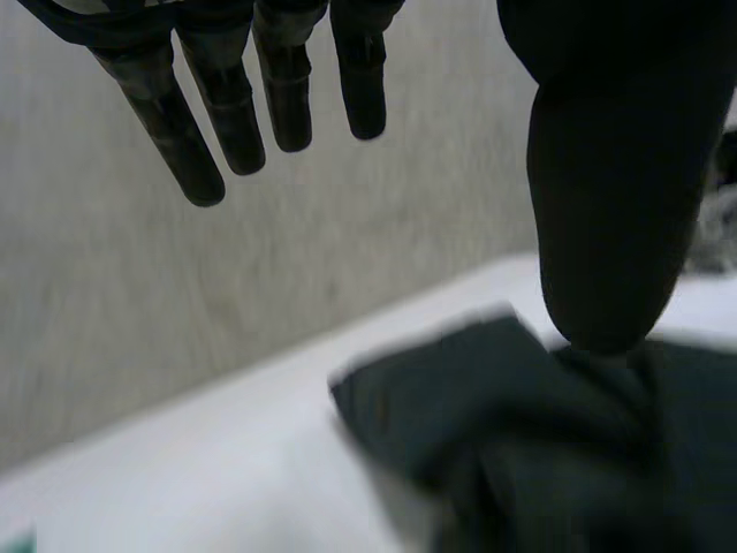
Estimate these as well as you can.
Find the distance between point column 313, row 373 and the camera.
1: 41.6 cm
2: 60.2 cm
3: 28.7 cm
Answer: 2
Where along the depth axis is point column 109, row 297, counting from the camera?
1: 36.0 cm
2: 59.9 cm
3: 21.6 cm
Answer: 2
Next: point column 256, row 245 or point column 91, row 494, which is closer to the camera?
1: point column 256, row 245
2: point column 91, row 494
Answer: 2
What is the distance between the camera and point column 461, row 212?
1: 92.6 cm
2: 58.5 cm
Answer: 1
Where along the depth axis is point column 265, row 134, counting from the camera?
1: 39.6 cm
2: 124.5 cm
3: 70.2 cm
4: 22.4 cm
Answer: 3
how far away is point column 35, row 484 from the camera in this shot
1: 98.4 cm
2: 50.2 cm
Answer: 2
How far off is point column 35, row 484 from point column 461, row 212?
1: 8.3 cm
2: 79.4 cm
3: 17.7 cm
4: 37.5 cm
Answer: 2
